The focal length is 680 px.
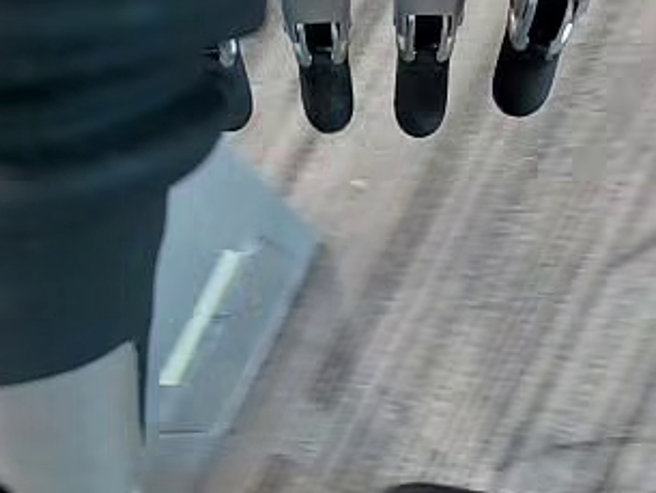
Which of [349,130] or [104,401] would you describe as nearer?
[104,401]

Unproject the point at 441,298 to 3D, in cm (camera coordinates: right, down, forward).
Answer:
(9.3, 4.2, 54.8)

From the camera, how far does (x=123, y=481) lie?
74mm

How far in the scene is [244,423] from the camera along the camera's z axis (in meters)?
0.55

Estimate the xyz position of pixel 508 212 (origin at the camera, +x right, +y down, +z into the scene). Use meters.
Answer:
(0.149, -0.028, 0.558)

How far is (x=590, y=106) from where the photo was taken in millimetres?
570

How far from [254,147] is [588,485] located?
397 mm

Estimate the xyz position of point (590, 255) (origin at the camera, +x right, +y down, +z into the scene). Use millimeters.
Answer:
(211, 7, 536)

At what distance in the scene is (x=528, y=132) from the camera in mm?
573

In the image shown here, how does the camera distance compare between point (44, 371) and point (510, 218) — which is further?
point (510, 218)

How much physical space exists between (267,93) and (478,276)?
0.827 feet

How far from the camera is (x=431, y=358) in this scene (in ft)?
1.76

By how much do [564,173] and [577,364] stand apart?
0.16 meters

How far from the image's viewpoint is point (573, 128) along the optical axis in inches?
22.34

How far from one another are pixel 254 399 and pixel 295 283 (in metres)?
0.10

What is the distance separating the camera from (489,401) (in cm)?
51.8

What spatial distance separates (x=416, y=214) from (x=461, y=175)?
0.164 ft

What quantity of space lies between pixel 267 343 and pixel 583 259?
0.27 meters

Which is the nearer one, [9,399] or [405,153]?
[9,399]

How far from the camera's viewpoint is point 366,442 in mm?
529

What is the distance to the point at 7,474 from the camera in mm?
64
